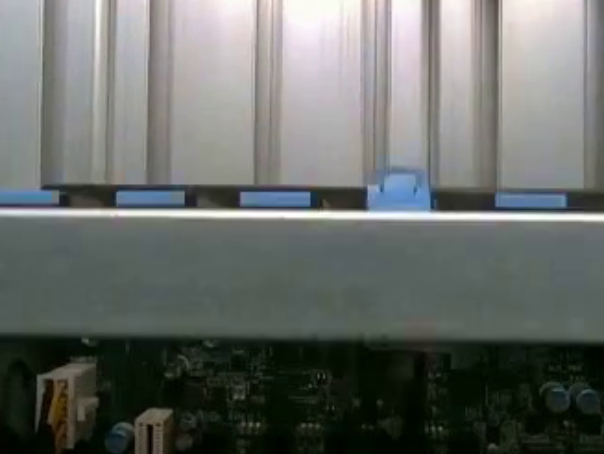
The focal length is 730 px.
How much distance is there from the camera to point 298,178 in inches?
10.38

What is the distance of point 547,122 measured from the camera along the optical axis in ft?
0.84

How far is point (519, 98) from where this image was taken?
10.14 inches

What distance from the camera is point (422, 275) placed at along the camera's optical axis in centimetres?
9.3

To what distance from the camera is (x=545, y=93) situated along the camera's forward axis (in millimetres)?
257

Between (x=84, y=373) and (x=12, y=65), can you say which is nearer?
(x=84, y=373)

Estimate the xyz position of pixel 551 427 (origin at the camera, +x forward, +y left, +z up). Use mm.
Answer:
(235, -83, -67)

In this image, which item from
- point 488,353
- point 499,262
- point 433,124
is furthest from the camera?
point 433,124

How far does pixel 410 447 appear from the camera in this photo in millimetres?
237

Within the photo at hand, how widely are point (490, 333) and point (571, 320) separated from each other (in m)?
0.01

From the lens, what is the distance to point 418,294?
93 millimetres

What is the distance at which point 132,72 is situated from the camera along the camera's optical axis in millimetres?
269

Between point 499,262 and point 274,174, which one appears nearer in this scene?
point 499,262

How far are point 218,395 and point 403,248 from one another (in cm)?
16.7

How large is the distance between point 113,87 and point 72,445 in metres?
0.13

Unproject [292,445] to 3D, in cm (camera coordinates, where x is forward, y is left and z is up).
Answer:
(24.3, 0.3, -7.3)

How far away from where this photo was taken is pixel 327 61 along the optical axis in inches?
10.40

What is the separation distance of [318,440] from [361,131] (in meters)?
0.11

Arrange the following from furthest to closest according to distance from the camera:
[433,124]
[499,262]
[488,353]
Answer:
[433,124] > [488,353] > [499,262]

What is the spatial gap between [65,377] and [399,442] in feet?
0.36

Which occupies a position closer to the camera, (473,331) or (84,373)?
(473,331)

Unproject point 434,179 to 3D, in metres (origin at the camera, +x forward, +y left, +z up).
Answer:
(0.258, -0.048, 0.017)

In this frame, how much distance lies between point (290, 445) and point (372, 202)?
14.4cm
